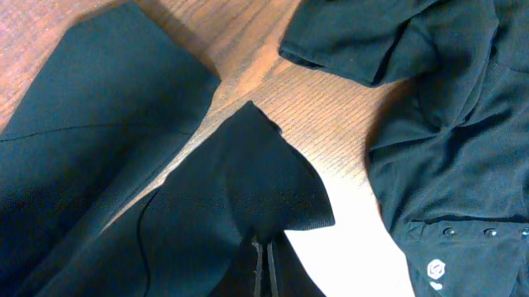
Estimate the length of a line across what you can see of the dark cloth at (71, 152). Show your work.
True size ≈ 13.2 cm
Opposite edges: (19, 106), (126, 202)
Size in pixels = √((126 − 19)² + (202 − 106)²) = 144 px
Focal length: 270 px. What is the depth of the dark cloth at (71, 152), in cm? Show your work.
Distance = focal length × true size / size in pixels = 270 × 13.2 / 144 = 24.8 cm
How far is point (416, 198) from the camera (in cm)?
26.9
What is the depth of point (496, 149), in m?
0.261
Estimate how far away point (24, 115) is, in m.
0.249
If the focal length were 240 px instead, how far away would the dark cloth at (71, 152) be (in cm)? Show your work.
Distance = focal length × true size / size in pixels = 240 × 13.2 / 144 = 22.0 cm
